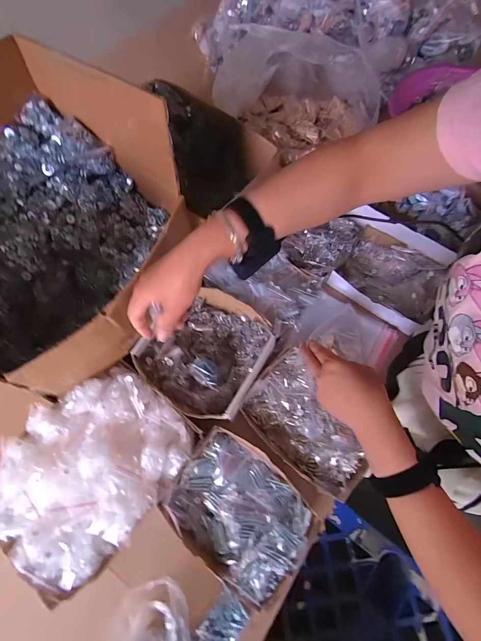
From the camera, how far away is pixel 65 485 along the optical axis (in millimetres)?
432

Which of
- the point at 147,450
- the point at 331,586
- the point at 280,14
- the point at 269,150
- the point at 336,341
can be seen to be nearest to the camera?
the point at 147,450

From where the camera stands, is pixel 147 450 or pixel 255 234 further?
pixel 147 450

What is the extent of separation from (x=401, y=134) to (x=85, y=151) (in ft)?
1.518

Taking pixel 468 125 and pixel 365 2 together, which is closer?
pixel 468 125

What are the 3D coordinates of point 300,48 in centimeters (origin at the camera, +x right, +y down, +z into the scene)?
(14.4, -65.0, 73.1)

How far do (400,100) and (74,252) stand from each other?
928mm

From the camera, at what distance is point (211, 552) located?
0.467 metres

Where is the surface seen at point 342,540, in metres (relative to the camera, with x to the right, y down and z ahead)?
(0.330, 0.713, 0.993)

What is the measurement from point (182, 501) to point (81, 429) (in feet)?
0.655

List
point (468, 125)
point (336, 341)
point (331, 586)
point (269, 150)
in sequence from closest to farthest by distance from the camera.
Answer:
point (468, 125) < point (336, 341) < point (269, 150) < point (331, 586)

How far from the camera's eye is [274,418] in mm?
563

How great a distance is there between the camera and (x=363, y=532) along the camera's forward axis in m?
1.008

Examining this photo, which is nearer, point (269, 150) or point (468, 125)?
point (468, 125)

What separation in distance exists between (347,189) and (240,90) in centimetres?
67.4

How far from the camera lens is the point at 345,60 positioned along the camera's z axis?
711 millimetres

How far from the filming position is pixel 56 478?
1.423 feet

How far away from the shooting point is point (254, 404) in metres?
0.560

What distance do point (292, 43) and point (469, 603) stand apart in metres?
1.015

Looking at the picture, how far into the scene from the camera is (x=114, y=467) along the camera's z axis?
0.447 metres

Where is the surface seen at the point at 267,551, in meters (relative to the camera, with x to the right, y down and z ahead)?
(0.040, 0.344, 0.456)

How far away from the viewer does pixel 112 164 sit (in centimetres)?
53.7

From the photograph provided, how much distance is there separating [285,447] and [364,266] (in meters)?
0.431
